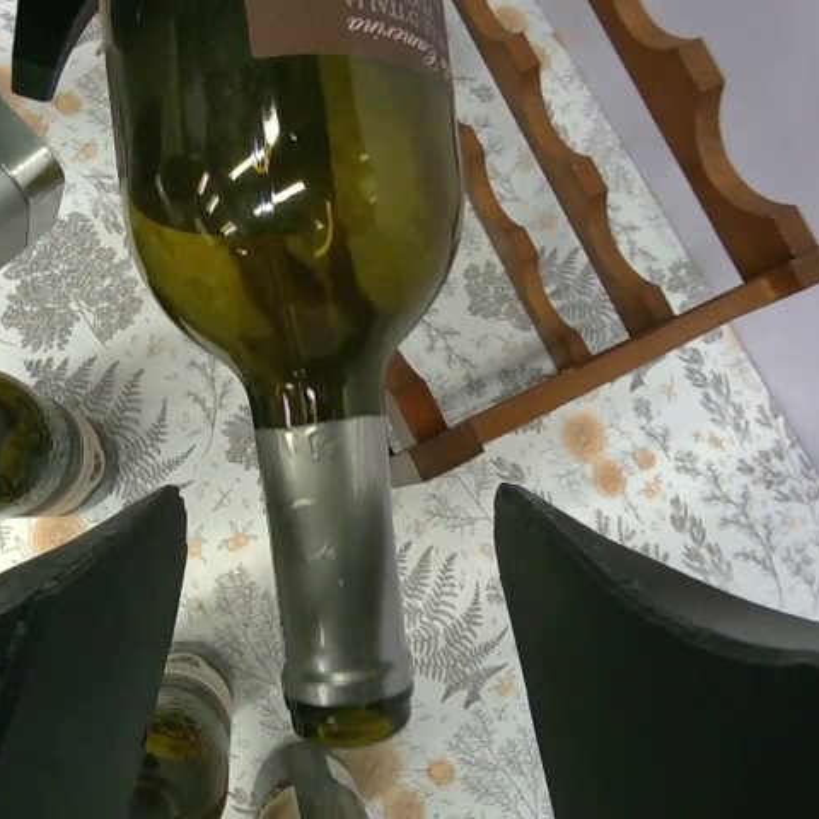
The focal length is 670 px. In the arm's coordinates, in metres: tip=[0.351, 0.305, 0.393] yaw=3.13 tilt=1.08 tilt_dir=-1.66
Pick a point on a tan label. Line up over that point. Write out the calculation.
Tan label: pixel (403, 33)
Going straight down, the gripper lands at: (336, 503)
Error right in the picture ~ 0.007 m
Error up in the picture ~ 0.083 m
Picture right, in the arm's axes = (cos(yaw), sin(yaw)) = (cos(3.13), sin(3.13)) = (-1.000, 0.012)
Picture up, in the arm's axes = (-sin(yaw), cos(yaw)) = (-0.012, -1.000)
Move = error right * picture right + error up * picture up = 0.007 * (-1.000, 0.012) + 0.083 * (-0.012, -1.000) = (-0.008, -0.083) m
Goal = tip + move = (0.351, 0.305) + (-0.008, -0.083) = (0.343, 0.222) m
Length of the move = sqrt((-0.008)**2 + (-0.083)**2) = 0.083 m
Lined up already (within 0.02 m)? 0.083 >= 0.02, so no
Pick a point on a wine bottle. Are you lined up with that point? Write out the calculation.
Wine bottle: pixel (287, 127)
Going straight down, the gripper lands at: (336, 503)
Error right in the picture ~ -0.015 m
Error up in the picture ~ 0.062 m
Picture right, in the arm's axes = (cos(yaw), sin(yaw)) = (cos(3.13), sin(3.13)) = (-1.000, 0.012)
Picture up, in the arm's axes = (-sin(yaw), cos(yaw)) = (-0.012, -1.000)
Move = error right * picture right + error up * picture up = -0.015 * (-1.000, 0.012) + 0.062 * (-0.012, -1.000) = (0.014, -0.062) m
Goal = tip + move = (0.351, 0.305) + (0.014, -0.062) = (0.365, 0.243) m
Length of the move = sqrt(0.014**2 + (-0.062)**2) = 0.064 m
Lined up (within 0.02 m)? 0.064 >= 0.02, so no
